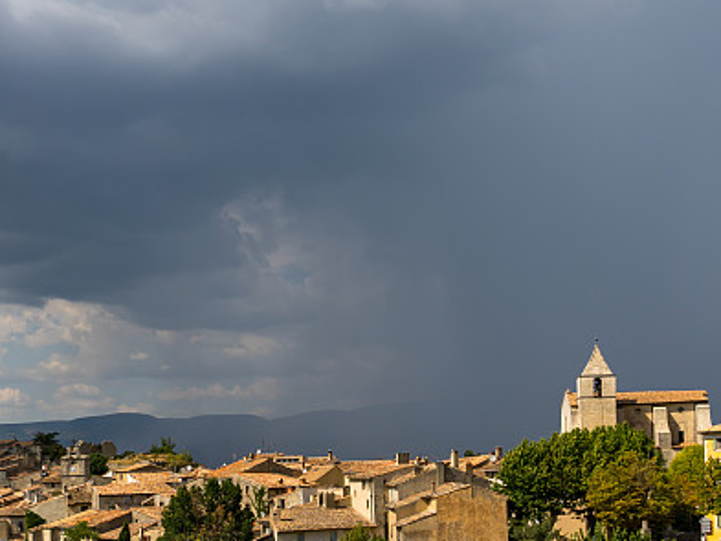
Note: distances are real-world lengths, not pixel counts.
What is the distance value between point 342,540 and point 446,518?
7.70m

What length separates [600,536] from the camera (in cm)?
5817

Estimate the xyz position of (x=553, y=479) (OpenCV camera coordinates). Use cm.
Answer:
(1461, 1595, 7925)

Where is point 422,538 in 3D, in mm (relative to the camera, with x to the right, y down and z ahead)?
(4304, 18860, 72811)

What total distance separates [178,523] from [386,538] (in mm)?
15345

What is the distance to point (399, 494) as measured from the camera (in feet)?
254

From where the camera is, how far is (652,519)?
233 feet

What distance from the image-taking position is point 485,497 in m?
74.9

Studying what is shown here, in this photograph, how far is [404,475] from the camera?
8114 centimetres

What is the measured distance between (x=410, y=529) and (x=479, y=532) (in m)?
5.23

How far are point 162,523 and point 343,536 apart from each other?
13600mm

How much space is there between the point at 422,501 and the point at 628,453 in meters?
15.5

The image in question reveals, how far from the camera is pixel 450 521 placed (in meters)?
73.6

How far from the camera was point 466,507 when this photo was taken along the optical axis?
7433 centimetres

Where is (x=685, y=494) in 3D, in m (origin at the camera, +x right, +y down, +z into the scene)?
(21.29, 14.71, 68.90)

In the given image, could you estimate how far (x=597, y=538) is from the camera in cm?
5784

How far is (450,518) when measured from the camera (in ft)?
242
